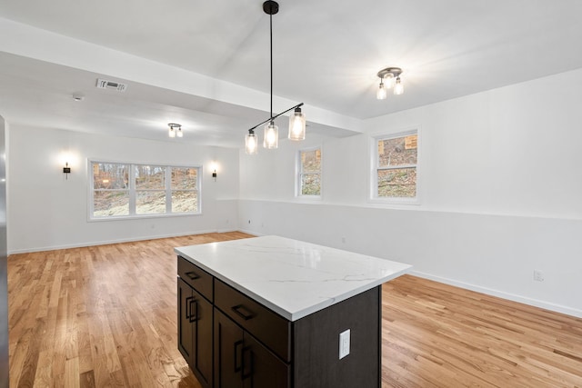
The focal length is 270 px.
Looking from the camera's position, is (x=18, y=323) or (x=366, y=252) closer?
(x=18, y=323)

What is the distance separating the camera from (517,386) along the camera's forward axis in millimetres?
1804

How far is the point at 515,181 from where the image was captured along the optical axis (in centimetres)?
320

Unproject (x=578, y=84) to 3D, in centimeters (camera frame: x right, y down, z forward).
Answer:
(298, -114, 281)

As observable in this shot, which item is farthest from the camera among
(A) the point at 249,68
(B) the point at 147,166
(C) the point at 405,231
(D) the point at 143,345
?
(B) the point at 147,166

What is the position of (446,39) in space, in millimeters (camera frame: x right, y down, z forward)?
(1284, -1273, 2238)

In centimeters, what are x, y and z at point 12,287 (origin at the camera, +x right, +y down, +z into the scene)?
(-364, 122, 355)

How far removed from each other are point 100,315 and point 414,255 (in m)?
4.03

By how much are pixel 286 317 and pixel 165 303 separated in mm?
2686

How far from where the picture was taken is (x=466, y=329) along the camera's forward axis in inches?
100.0

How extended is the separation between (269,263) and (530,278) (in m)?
3.20

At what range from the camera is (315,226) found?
567cm

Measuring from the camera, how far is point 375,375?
1.44 metres

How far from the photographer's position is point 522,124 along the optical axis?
10.4 feet

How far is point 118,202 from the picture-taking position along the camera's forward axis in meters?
6.59

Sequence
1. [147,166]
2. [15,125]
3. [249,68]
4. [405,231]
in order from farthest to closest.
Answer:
[147,166], [15,125], [405,231], [249,68]

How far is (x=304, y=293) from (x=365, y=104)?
3362mm

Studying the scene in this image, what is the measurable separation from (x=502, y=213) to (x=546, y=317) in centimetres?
114

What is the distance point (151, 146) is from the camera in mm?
6863

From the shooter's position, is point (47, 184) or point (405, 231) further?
point (47, 184)

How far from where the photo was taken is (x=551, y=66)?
2.76m

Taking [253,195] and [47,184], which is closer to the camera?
[47,184]

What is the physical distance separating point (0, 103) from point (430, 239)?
21.0 ft
